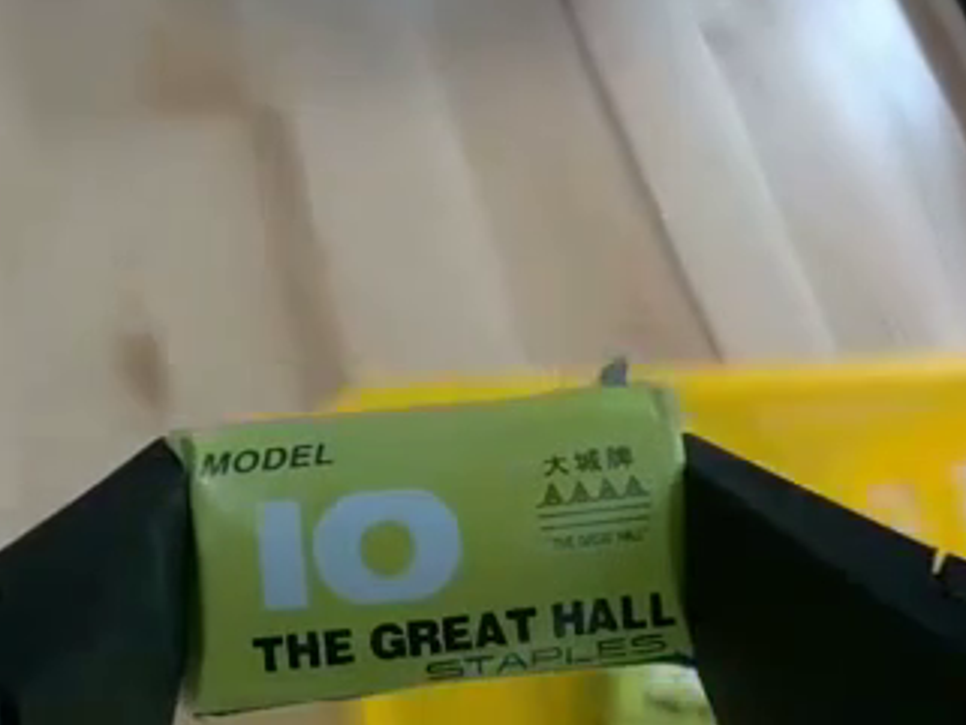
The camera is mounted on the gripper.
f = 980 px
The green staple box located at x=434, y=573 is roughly 2.5 centimetres across.
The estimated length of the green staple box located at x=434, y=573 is 4.5 centimetres.
